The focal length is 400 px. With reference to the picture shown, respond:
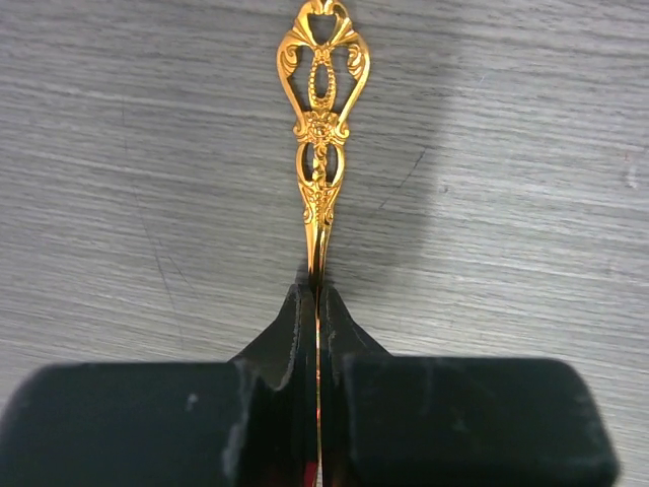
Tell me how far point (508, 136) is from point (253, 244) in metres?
0.090

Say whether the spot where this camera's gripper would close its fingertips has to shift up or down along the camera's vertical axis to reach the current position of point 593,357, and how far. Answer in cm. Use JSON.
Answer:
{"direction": "down", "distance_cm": 2.5}

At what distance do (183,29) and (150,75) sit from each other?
0.057 ft

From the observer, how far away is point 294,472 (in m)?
0.068

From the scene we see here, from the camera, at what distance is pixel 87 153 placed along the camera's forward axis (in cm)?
13.3

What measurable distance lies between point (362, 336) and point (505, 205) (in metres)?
0.067

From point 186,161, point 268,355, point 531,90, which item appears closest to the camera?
point 268,355

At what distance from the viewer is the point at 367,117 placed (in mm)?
117

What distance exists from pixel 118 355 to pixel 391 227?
140 millimetres

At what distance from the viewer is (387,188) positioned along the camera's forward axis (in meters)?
0.127

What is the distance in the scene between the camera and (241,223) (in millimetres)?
140

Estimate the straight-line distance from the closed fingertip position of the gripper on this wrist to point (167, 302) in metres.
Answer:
0.063

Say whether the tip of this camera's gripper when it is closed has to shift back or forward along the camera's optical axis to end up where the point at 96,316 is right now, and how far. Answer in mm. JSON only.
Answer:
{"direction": "forward", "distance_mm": 23}

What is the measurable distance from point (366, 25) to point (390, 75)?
0.56 inches

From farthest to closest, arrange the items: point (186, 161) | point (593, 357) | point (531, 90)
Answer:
point (593, 357) > point (186, 161) > point (531, 90)

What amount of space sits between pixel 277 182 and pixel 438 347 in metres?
0.090

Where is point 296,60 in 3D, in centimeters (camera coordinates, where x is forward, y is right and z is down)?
(11.0, -0.8, -5.1)

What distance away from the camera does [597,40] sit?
100mm

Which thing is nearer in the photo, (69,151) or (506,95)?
(506,95)

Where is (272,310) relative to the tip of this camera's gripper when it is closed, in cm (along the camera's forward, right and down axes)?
(0.8, -1.8, 0.8)

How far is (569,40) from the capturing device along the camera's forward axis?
101 millimetres

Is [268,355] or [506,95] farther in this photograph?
[506,95]

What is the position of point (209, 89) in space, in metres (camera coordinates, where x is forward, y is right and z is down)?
(0.118, -0.035, -0.047)

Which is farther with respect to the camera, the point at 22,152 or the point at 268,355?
the point at 22,152

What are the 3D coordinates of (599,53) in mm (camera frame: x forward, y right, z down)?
(102, 71, -50)

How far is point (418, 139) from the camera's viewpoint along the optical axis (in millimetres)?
118

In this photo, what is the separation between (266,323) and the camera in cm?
16.1
